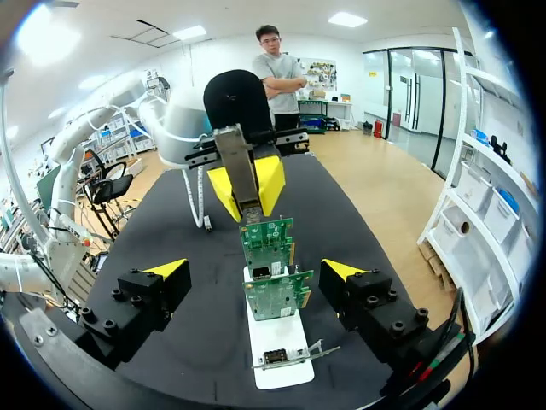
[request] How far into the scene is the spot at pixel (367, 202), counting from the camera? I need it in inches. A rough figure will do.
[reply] 63 inches.
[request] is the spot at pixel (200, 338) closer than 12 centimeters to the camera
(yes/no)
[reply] No.
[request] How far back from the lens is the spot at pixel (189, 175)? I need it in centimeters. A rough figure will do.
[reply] 66 centimeters.
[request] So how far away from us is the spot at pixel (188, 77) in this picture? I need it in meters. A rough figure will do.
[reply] 3.00 meters.
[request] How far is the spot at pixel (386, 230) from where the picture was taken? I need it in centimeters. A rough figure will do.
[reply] 128 centimeters.
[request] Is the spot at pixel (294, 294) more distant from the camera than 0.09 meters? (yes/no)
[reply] Yes.
